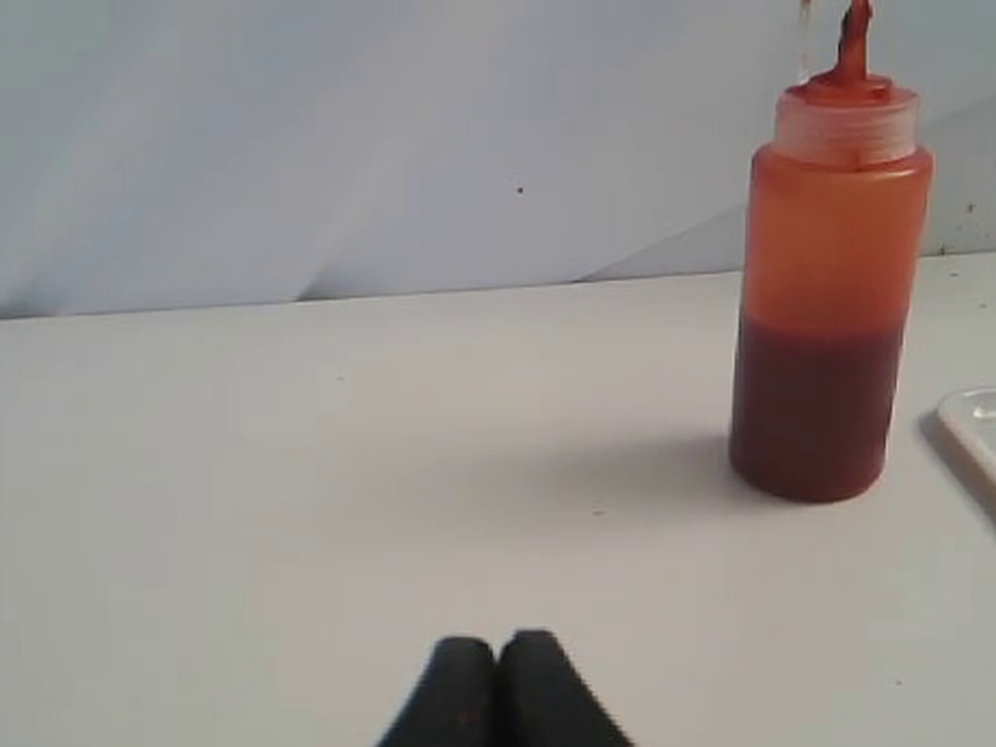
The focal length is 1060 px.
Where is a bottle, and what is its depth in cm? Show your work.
Pixel: (832, 268)
Edge pixels: (747, 240), (914, 261)
Size in pixels = sqrt((914 - 747)**2 + (261 - 240)**2) = 168 px
Physical size ~ 6.4 cm
Depth = focal length * physical size / size in pixels = 1060 * 6.4 / 168 = 40.4 cm
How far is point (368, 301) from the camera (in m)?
0.674
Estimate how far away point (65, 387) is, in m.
0.590
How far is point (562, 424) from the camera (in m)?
0.530
